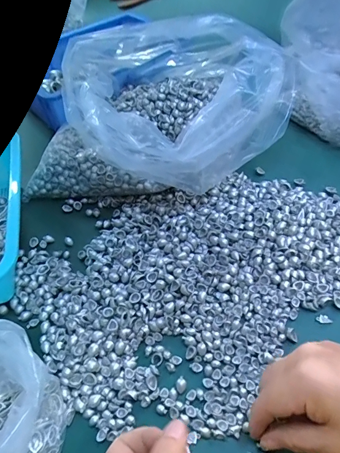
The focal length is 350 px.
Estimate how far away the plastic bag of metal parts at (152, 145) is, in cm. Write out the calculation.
Endpoints: (25, 199), (289, 57)
Real size ~ 40.6 cm
Size in the image = sqrt((289 - 25)**2 + (199 - 57)**2) = 300 px
Distance = focal length * real size / size in the image = 350 * 40.6 / 300 = 47.4 cm
